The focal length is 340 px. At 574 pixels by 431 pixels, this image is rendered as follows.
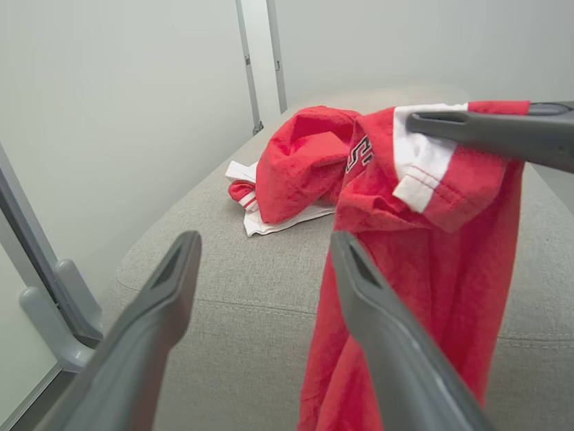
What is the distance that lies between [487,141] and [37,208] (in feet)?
2.227

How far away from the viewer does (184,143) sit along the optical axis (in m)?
1.010

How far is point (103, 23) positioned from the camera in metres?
0.700

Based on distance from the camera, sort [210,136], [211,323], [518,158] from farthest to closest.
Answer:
[210,136] → [211,323] → [518,158]

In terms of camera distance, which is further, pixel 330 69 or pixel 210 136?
pixel 330 69

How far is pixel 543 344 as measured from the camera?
251mm

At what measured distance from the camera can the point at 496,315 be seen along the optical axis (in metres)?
0.186

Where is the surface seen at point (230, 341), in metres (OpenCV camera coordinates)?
(-0.054, 0.122, 0.324)

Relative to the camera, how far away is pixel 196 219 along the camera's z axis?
44.5cm

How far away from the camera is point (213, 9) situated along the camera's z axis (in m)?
1.143

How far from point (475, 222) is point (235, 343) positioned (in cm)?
23.5

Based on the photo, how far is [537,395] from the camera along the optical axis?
0.814 ft

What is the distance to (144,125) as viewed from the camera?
2.737 ft

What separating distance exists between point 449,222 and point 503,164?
0.127 ft

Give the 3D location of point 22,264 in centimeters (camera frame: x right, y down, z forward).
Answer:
(-45.0, 8.3, 55.2)

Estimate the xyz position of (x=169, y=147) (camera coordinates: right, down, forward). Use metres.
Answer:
(-0.325, -0.190, 0.937)

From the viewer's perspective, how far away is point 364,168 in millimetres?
193

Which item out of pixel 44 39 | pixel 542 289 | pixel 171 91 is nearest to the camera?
pixel 542 289

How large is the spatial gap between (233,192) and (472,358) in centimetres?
30.1

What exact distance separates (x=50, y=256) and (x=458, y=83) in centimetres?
129.8

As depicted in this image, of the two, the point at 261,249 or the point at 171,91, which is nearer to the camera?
the point at 261,249

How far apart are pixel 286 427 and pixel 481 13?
1.273m

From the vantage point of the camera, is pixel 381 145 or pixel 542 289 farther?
pixel 542 289
